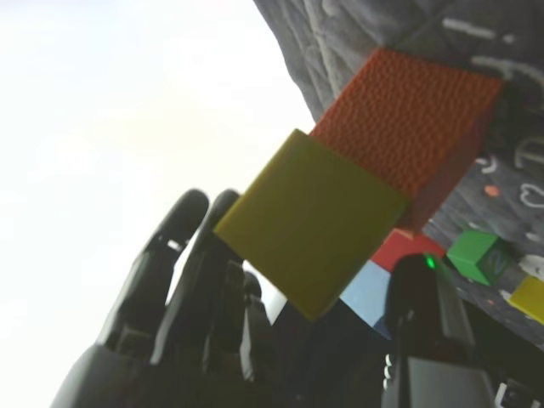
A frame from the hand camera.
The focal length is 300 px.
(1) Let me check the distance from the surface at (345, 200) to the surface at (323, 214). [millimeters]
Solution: 8 mm.
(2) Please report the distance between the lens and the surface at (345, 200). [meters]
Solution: 0.086 m.
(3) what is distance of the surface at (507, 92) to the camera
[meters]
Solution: 0.085 m.
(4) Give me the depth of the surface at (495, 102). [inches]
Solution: 3.5 in.
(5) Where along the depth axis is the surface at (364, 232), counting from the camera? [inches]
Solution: 3.3 in.
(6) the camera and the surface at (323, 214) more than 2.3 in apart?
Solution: Yes.
